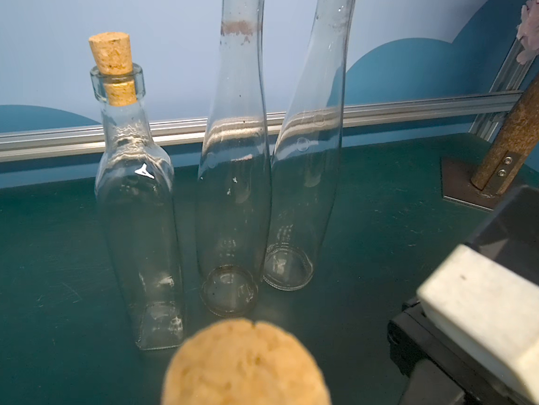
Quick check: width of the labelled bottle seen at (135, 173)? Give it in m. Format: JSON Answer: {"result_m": 0.050}
